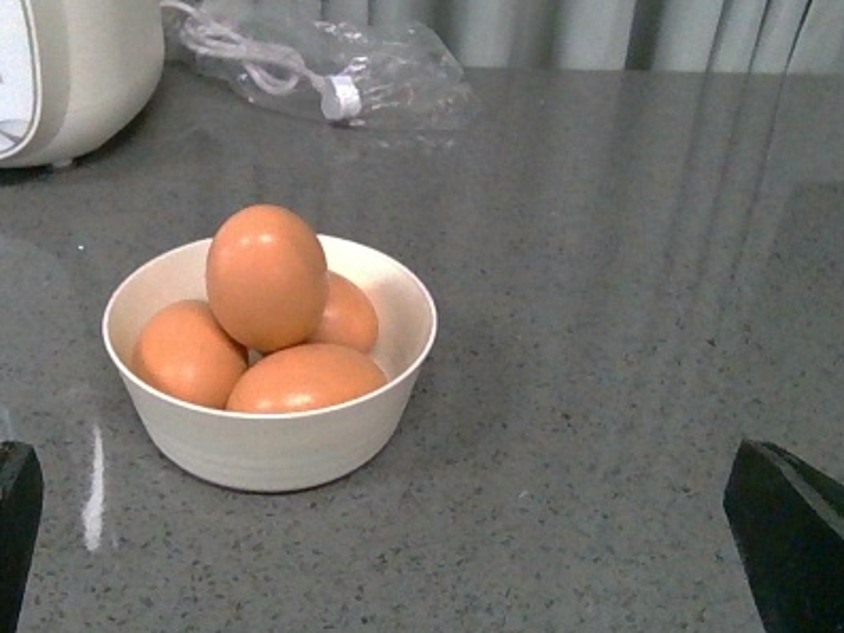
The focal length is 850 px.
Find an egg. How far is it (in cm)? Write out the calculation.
Pixel: (266, 260)
Edges: (265, 204), (265, 351)
Apparent span = 351 - 204 = 147 px
Physical span ≈ 5.1 cm
Distance from the camera = focal length × physical span / apparent span = 850 × 5.1 / 147 = 29.5 cm
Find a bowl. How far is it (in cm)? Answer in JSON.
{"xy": [224, 447], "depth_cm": 27.1}
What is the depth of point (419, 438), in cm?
31.4
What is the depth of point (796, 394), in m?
0.336
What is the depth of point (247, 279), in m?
0.281
